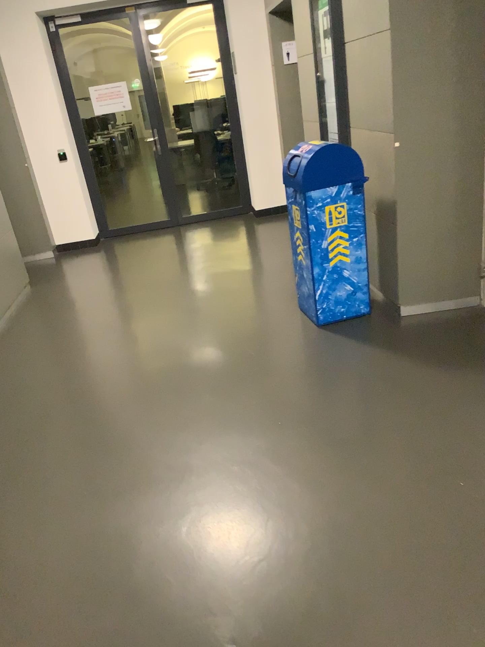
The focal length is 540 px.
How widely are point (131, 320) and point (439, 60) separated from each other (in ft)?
8.32

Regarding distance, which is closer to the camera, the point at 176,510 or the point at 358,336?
the point at 176,510

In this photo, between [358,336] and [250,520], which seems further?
[358,336]

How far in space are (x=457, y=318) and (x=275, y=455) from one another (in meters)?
1.60

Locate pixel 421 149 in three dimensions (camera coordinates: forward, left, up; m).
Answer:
(2.94, -0.99, 0.92)

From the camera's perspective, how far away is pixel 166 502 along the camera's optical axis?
208 centimetres

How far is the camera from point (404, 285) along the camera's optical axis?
3240 millimetres

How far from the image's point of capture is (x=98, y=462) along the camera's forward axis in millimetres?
2389

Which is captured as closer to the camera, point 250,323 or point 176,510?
point 176,510

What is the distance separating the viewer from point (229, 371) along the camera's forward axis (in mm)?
2979

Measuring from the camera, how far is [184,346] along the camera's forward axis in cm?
336

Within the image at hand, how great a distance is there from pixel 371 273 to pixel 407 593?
240cm

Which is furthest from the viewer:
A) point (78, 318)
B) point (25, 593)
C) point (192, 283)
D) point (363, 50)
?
point (192, 283)

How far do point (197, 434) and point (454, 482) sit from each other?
3.67 ft

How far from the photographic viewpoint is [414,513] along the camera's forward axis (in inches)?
73.0

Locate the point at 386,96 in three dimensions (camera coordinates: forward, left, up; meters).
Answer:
(2.83, -0.77, 1.17)

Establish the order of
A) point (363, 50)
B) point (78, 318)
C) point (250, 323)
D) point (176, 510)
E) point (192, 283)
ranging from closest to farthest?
point (176, 510) → point (363, 50) → point (250, 323) → point (78, 318) → point (192, 283)

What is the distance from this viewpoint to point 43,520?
2.10 metres

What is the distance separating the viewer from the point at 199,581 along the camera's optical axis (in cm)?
172

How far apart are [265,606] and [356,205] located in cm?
231

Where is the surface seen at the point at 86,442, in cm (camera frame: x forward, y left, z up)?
(255, 74, -60)

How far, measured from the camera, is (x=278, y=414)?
2539 mm

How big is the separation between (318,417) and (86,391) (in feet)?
4.42
